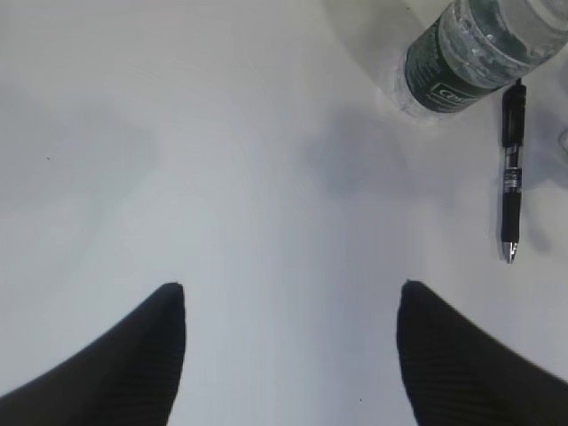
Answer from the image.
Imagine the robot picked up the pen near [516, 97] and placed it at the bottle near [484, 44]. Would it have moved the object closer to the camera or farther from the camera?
closer

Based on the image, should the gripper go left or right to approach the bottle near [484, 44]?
right

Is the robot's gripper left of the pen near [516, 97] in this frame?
Yes.

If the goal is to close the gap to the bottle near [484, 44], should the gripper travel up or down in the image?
up

